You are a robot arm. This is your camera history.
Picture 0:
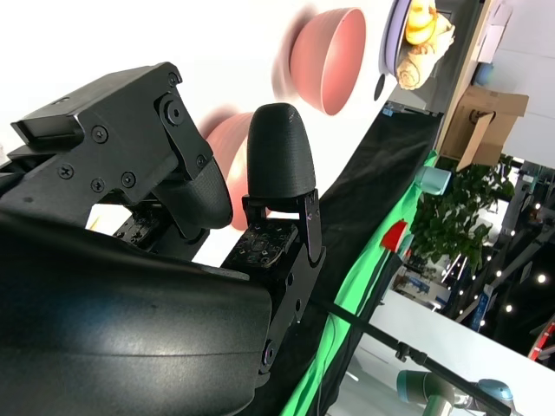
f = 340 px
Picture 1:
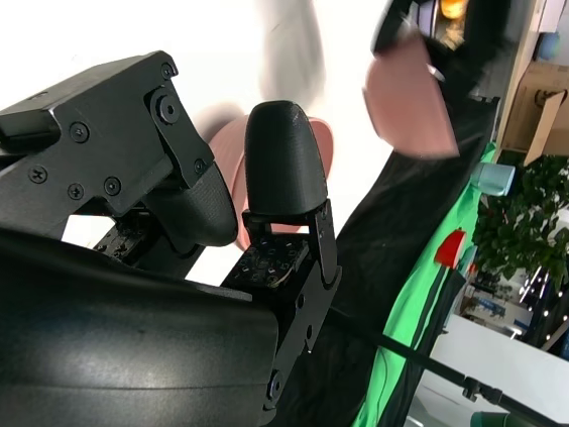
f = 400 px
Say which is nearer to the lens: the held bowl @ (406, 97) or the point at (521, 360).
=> the held bowl @ (406, 97)
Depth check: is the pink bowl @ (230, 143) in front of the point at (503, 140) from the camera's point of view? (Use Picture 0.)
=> yes
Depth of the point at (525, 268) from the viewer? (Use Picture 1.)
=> about 2.75 metres
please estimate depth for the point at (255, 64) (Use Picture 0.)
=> about 0.34 metres
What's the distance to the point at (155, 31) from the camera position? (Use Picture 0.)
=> about 0.23 metres
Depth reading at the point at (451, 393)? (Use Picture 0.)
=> about 1.20 metres
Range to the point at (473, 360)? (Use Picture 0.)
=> about 1.52 metres
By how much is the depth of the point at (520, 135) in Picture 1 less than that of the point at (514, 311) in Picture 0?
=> 2.34 metres
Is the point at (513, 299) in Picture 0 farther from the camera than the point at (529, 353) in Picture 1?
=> yes
